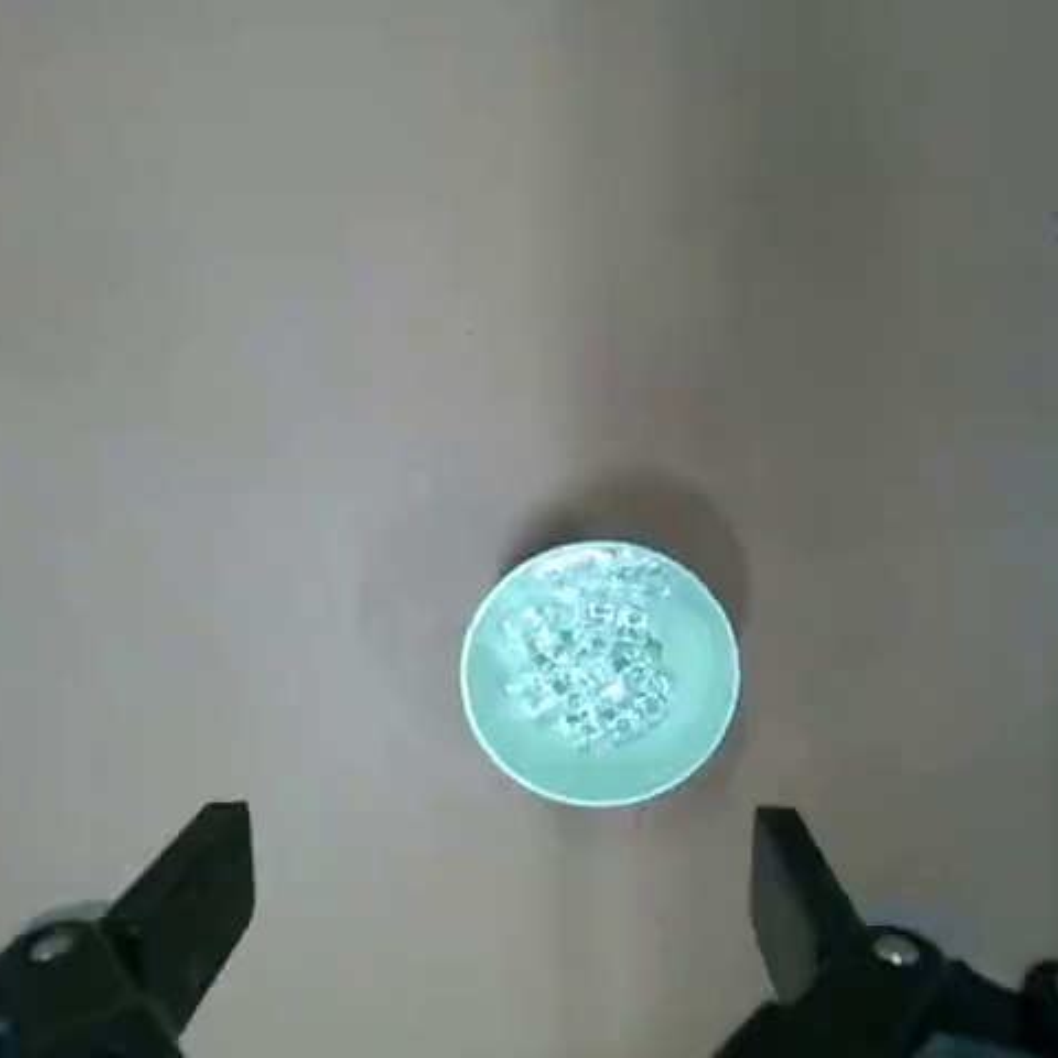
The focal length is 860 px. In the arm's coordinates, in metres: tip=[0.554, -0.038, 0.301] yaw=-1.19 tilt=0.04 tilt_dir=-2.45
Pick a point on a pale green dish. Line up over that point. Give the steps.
Pale green dish: pixel (629, 772)
Where the gripper would land: (538, 557)
Offset right in the picture ≈ 0.045 m
Offset up in the picture ≈ -0.112 m
Picture right, in the arm's axes = (cos(yaw), sin(yaw)) = (cos(-1.19), sin(-1.19)) = (0.372, -0.928)
Picture up, in the arm's axes = (-sin(yaw), cos(yaw)) = (0.928, 0.372)
Move = offset right * picture right + offset up * picture up = 0.045 * (0.372, -0.928) + (-0.112) * (0.928, 0.372) = (-0.087, -0.083) m
New position = tip + move = (0.554, -0.038) + (-0.087, -0.083) = (0.467, -0.121) m
Length of the move = sqrt((-0.087)^2 + (-0.083)^2) = 0.120 m
Lined up before moving (within 0.02 m)? 0.120 >= 0.02, so no
